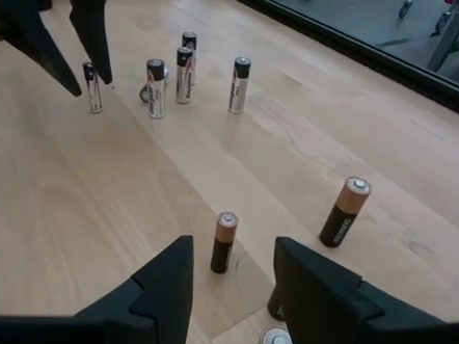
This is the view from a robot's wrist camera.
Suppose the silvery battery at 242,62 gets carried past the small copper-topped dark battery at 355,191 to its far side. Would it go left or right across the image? right
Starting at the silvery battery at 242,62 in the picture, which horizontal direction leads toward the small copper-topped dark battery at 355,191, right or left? right
